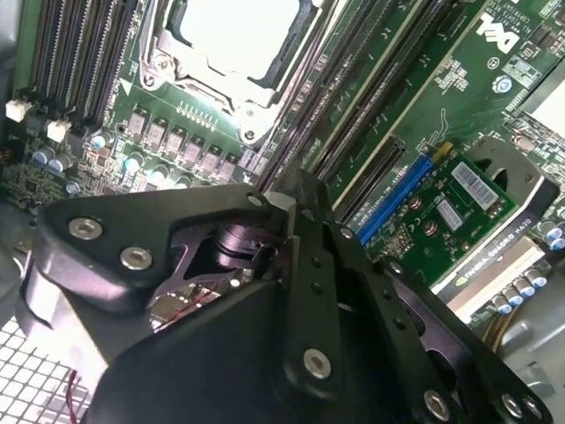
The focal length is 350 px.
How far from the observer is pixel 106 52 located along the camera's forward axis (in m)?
0.17

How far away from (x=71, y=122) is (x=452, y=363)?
19.4 cm

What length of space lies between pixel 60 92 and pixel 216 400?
0.592 ft

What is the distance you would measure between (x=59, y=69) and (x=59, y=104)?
1.7cm

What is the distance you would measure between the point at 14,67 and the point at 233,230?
15.4cm

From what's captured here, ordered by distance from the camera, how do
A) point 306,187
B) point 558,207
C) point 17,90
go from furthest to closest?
1. point 558,207
2. point 17,90
3. point 306,187

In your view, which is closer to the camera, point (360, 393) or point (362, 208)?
point (360, 393)

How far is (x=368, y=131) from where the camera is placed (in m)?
0.18

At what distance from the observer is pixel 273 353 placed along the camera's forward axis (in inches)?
2.70

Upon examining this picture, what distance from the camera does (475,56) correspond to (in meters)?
0.16

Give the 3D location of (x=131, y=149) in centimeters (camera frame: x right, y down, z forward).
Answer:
(-8.3, -3.5, 19.3)

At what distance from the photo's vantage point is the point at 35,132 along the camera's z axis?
0.19 meters

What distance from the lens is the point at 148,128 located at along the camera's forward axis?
0.18 metres

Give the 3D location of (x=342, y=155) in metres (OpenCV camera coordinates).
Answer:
(0.032, -0.030, 0.187)

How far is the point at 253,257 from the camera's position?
11.7 centimetres

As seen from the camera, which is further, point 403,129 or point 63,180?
point 63,180

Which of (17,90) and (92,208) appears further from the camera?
(17,90)

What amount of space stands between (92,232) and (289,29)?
124 mm

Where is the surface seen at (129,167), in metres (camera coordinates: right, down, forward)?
(-0.083, -0.024, 0.191)

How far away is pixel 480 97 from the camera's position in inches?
6.66

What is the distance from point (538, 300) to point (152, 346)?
24.9 cm

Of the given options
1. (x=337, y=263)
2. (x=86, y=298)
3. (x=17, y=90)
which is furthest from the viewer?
(x=17, y=90)

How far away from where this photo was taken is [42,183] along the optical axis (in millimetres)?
209
